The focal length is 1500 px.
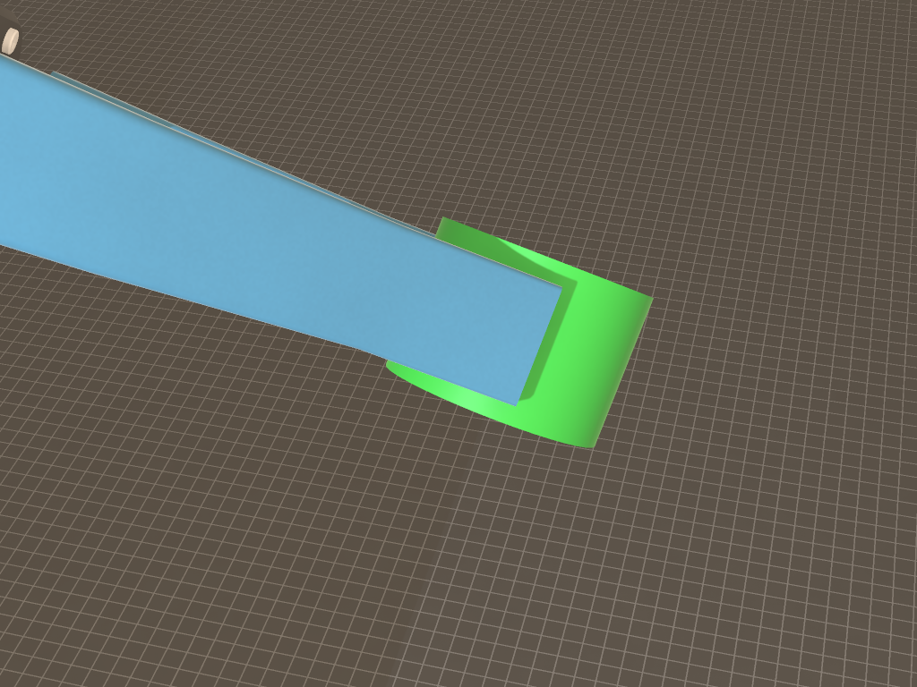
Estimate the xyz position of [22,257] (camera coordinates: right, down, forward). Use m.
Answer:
(-0.543, -0.108, 1.865)

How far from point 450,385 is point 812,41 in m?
2.106

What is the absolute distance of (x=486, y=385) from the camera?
0.844ft

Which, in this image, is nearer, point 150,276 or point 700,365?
point 150,276

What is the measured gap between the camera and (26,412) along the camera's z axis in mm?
1643

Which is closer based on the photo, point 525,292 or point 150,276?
point 150,276

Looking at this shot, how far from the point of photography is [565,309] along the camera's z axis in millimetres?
263

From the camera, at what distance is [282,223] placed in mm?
241

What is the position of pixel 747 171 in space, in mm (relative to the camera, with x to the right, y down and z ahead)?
(383, -229, 1984)

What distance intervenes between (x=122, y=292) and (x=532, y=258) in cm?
159.9

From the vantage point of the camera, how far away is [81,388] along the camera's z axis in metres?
1.672

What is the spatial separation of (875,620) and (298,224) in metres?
1.262

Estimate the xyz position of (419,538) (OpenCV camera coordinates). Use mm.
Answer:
(-39, 194, 1490)

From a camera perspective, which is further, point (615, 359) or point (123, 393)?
point (123, 393)

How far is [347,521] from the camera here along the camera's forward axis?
1510mm

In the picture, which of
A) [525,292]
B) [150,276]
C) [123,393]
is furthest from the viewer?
[123,393]

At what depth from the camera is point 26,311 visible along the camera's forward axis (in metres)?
1.780

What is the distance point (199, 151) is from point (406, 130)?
1865 mm

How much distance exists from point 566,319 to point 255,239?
2.29 inches

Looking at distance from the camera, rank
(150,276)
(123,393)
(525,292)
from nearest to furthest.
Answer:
(150,276) → (525,292) → (123,393)

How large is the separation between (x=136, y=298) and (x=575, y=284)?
1588 mm

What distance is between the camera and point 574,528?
149.7 centimetres

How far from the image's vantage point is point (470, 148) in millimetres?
2040
